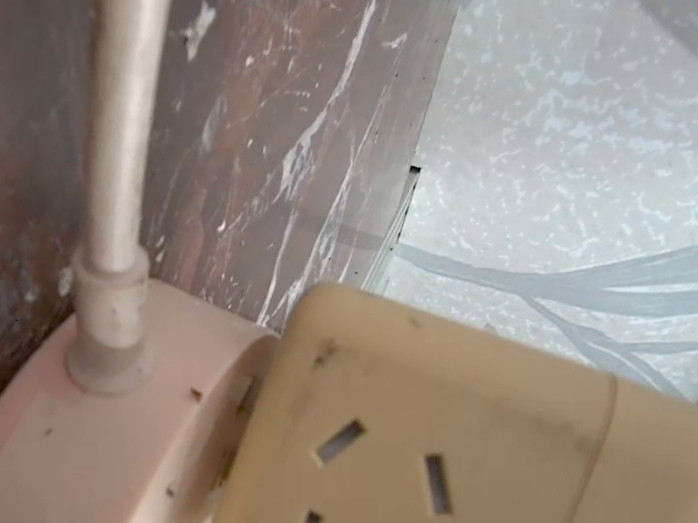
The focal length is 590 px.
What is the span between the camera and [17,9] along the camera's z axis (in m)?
0.065

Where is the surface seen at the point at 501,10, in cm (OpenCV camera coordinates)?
(10.9, -18.7, 58.0)

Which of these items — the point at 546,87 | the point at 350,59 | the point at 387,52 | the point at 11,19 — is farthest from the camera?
the point at 546,87

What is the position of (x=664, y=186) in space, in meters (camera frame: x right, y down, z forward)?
(0.246, -0.051, 0.626)

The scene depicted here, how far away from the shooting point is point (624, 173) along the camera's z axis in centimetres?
62.8

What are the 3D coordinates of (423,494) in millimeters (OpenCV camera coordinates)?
(10, 31, 87)

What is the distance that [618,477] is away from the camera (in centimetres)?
8.7

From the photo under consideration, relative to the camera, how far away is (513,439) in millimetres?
89

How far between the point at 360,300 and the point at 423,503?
3.0cm

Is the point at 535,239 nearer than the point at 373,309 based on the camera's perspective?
No

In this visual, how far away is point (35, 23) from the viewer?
68 mm

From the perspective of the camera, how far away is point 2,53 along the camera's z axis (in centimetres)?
6.4

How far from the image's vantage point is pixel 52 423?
0.248 ft

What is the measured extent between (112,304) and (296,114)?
4.96 inches

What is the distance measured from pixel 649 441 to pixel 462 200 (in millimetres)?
605

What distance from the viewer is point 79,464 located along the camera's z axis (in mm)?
73

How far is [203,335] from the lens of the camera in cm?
9.4

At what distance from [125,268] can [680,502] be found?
0.074 m

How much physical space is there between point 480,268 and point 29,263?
670mm

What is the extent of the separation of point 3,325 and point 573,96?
58.6cm

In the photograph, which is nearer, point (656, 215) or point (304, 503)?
point (304, 503)

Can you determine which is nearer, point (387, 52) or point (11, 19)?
point (11, 19)

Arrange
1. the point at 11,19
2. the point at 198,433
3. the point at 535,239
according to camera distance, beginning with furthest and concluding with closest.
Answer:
the point at 535,239, the point at 198,433, the point at 11,19
